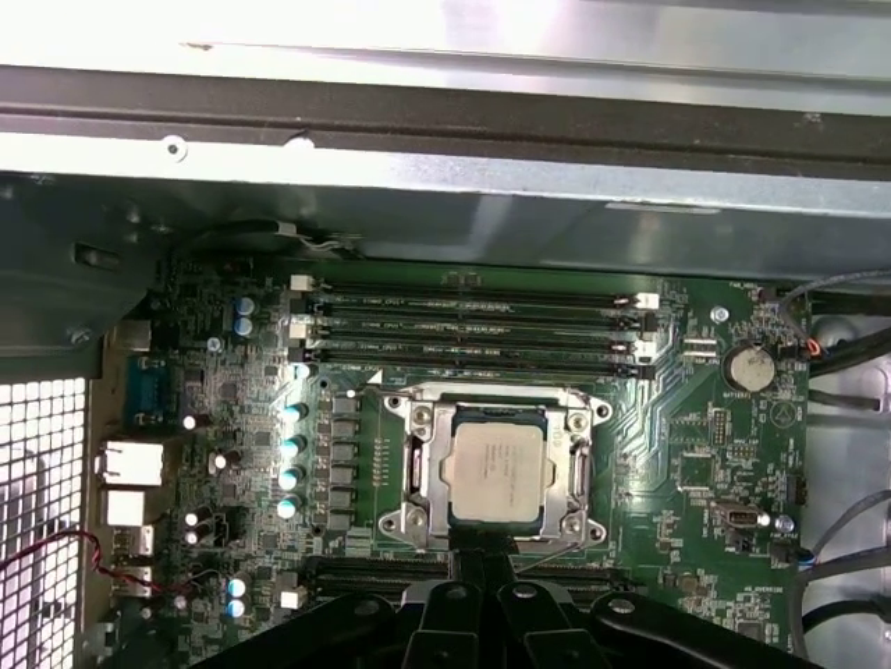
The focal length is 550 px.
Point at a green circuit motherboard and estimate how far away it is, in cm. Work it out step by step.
Position in the image: (610, 418)
Endpoints: (183, 464), (803, 445)
Apparent size = sqrt((803 - 183)**2 + (464 - 445)**2) = 620 px
Physical size ~ 28.4 cm
Depth = focal length * physical size / apparent size = 550 * 28.4 / 620 = 25.2 cm
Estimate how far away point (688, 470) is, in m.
0.251
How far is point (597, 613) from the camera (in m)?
0.106
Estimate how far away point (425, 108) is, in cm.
9.9
